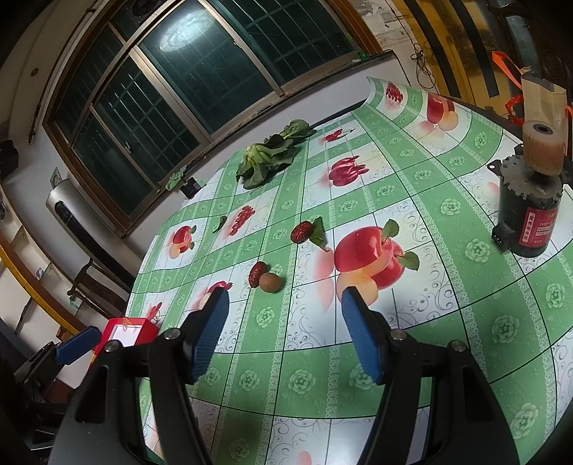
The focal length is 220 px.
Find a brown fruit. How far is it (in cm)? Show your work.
Location: (269, 281)
Edge pixels: (259, 280), (282, 284)
Apparent size = √((282 - 259)² + (284 - 280)²) = 23 px
Real size ≈ 2.3 cm
Depth = focal length · real size / apparent size = 220 · 2.3 / 23 = 22.0 cm
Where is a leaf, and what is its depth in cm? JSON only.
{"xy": [410, 260], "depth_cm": 15.9}
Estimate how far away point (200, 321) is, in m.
0.08
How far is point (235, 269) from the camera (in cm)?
30.5
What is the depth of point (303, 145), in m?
0.55
